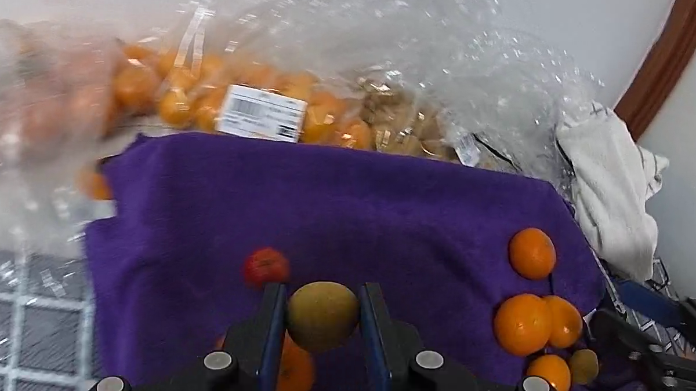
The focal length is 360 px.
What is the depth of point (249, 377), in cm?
7.2
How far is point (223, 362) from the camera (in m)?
0.075
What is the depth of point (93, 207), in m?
0.167
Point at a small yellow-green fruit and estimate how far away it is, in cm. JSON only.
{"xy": [323, 316], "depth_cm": 10.7}
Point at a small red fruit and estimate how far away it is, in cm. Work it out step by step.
Position in the image: (265, 265)
Opposite edges: (243, 272), (289, 261)
Size in pixels = √((289 - 243)² + (272 - 261)²) = 47 px
Real size ≈ 2.4 cm
Distance from the camera = focal length × real size / size in pixels = 360 × 2.4 / 47 = 18.4 cm
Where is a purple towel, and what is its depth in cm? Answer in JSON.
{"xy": [356, 205], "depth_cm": 23.4}
